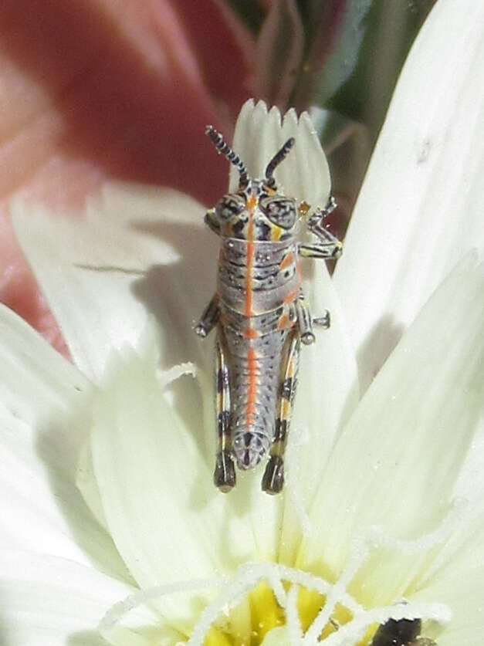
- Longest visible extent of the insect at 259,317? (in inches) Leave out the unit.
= 0.4
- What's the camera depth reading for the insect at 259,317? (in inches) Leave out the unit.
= 1.7
